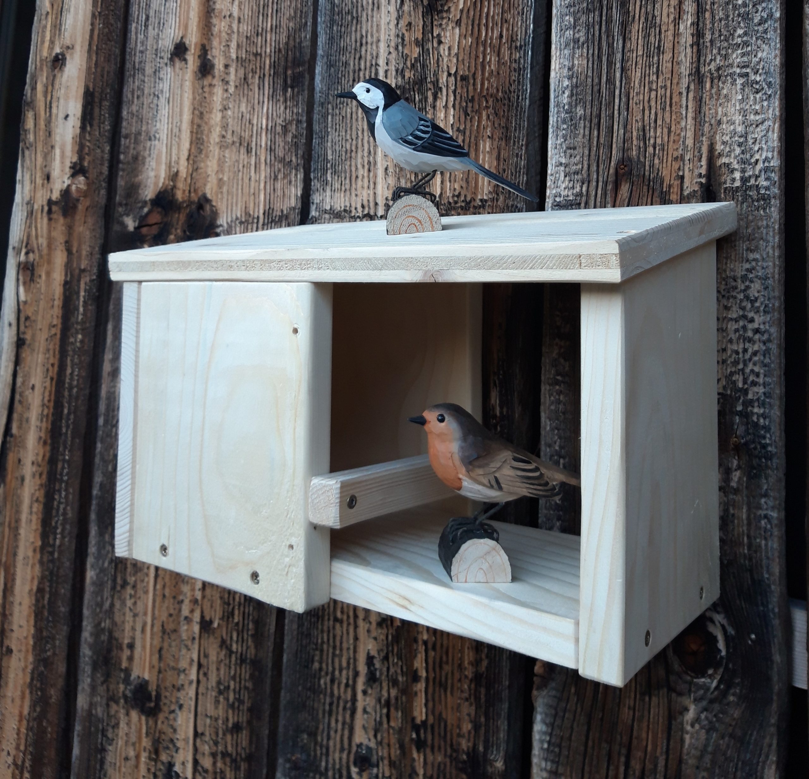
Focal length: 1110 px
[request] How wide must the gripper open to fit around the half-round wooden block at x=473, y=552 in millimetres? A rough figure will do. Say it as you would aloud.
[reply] forty-one millimetres
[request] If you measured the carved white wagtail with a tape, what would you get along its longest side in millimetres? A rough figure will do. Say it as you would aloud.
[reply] one hundred forty-seven millimetres
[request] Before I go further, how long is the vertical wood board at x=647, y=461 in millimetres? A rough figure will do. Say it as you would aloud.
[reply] two hundred thirty-seven millimetres
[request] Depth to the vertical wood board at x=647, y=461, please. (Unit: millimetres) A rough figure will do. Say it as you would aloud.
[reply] six hundred twenty-eight millimetres
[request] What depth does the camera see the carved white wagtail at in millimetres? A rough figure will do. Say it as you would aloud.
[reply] seven hundred nineteen millimetres
